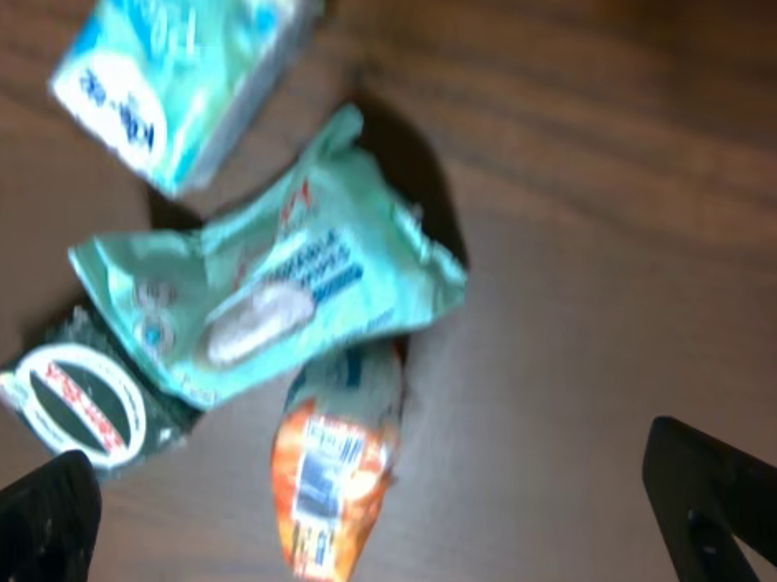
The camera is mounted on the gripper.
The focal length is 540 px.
How far are you from the packet at (313, 273)? Measure from the fingertips.
(A) 7.4cm (B) 4.8cm
=> (A) 7.4cm
